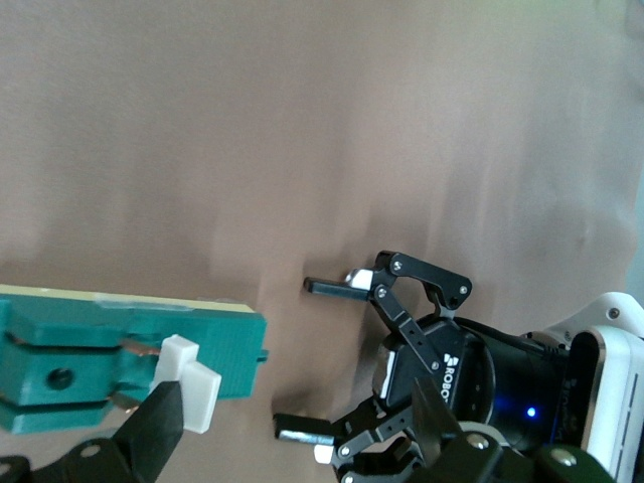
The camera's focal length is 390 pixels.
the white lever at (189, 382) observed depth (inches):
5.7
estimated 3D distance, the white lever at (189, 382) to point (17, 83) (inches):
5.5
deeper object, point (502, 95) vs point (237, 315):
point (502, 95)
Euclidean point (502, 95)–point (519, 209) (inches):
4.3
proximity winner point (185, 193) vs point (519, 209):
point (185, 193)
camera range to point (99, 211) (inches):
7.1
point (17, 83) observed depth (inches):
6.2
